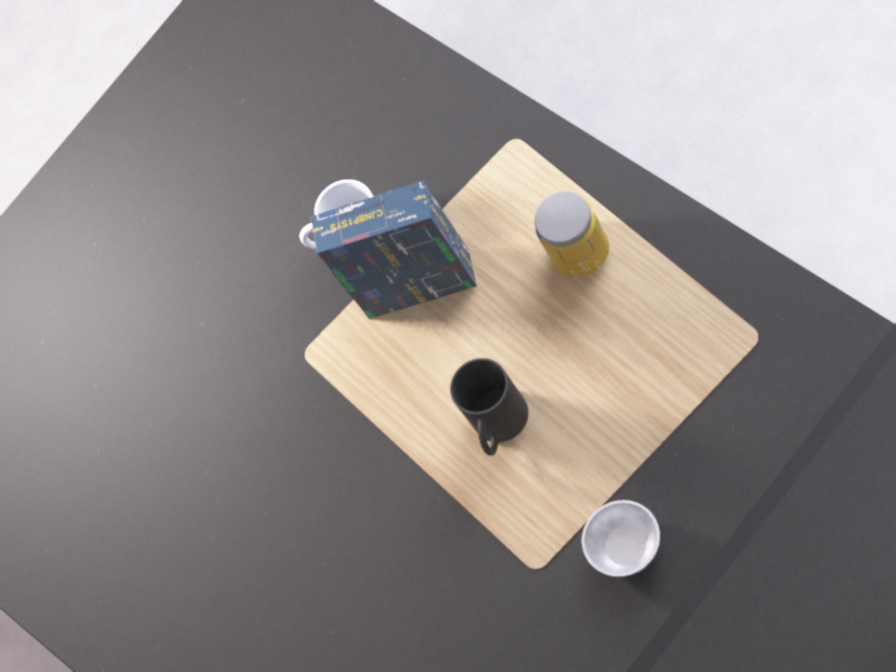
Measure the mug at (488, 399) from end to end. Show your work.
Physical size ≈ 12.3 cm
Edge pixels: (466, 362), (512, 438)
Apparent size = √((512 - 466)² + (438 - 362)²) = 89 px
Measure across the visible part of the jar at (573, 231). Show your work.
Physical size ≈ 8.0 cm
Edge pixels: (545, 248), (598, 218)
Apparent size = √((598 - 545)² + (248 - 218)²) = 61 px
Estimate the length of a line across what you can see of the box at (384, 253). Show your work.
Physical size ≈ 17.9 cm
Edge pixels: (331, 270), (456, 231)
Apparent size = √((456 - 331)² + (270 - 231)²) = 131 px
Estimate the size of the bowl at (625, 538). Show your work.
Physical size ≈ 9.8 cm
Edge pixels: (582, 538), (659, 538)
Apparent size = 659 - 582 = 77 px
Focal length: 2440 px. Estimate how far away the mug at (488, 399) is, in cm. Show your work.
Distance from the camera = focal length · physical size / apparent size = 2440 · 12.3 / 89 = 337.2 cm
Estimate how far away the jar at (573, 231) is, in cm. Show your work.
Distance from the camera = focal length · physical size / apparent size = 2440 · 8.0 / 61 = 320.0 cm
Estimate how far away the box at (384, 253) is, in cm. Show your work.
Distance from the camera = focal length · physical size / apparent size = 2440 · 17.9 / 131 = 333.4 cm
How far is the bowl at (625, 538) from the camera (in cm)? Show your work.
Distance from the camera = focal length · physical size / apparent size = 2440 · 9.8 / 77 = 310.5 cm
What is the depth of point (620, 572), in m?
3.120
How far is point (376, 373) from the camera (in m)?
3.343
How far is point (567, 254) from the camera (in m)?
3.240
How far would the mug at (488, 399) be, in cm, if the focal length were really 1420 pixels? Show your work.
Distance from the camera = focal length · physical size / apparent size = 1420 · 12.3 / 89 = 196.2 cm
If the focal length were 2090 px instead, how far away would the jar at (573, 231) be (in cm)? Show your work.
Distance from the camera = focal length · physical size / apparent size = 2090 · 8.0 / 61 = 274.1 cm
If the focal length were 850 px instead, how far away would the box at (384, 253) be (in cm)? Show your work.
Distance from the camera = focal length · physical size / apparent size = 850 · 17.9 / 131 = 116.1 cm
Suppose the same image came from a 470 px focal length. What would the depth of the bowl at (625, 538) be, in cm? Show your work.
Distance from the camera = focal length · physical size / apparent size = 470 · 9.8 / 77 = 59.8 cm
